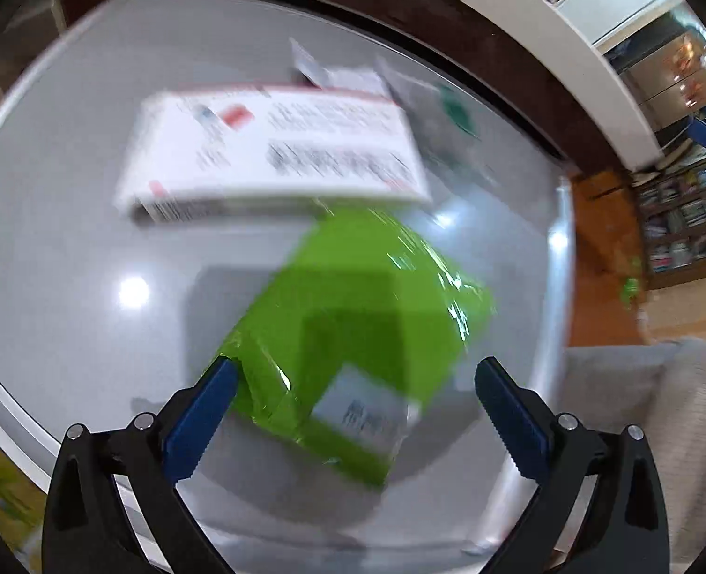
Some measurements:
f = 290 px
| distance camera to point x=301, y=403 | 9 cm |
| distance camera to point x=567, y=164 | 21 cm |
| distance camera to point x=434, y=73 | 19 cm |
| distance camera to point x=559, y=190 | 21 cm |
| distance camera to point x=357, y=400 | 10 cm |
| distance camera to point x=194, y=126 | 10 cm |
